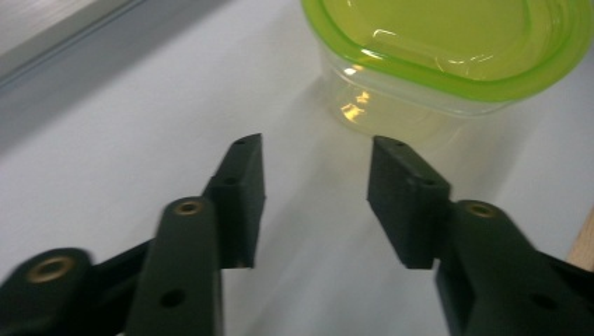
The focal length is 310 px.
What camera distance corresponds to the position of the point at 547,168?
0.498ft

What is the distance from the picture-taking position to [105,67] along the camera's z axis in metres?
0.17

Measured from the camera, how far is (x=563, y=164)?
0.15 metres

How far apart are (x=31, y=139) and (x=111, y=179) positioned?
5.1cm

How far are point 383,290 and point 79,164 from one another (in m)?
0.15

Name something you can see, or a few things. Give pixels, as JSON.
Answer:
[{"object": "tub", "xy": [449, 63]}]

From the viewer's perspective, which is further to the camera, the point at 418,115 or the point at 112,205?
the point at 418,115

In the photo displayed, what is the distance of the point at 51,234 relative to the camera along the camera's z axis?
132 mm

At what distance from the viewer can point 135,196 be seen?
0.462 ft

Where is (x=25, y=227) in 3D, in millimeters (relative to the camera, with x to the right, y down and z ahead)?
(-120, 26, 133)

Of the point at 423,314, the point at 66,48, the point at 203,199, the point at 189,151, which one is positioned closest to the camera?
the point at 203,199

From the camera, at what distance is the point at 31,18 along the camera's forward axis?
6.63 inches

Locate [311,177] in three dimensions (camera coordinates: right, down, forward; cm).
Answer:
(0.7, 0.4, 14.7)

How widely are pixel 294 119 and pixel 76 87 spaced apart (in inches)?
4.83

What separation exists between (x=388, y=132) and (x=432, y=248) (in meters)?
0.09

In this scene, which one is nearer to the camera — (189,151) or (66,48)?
(189,151)

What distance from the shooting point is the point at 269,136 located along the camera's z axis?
156 mm

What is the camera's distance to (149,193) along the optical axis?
5.57 inches
